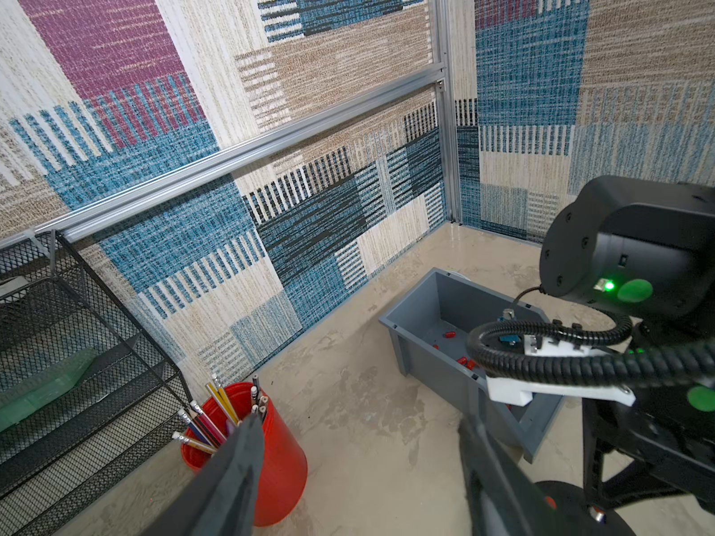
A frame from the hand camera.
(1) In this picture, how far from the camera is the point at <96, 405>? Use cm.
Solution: 48.7 cm.
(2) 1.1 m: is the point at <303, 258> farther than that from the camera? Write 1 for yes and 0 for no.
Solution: 0
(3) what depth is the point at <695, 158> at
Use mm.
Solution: 475 mm.
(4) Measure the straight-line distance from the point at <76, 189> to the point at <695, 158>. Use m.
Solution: 0.928 m.
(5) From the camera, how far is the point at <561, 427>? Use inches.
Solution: 16.1 in.
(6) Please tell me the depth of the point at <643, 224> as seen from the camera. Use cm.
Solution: 14.6 cm.
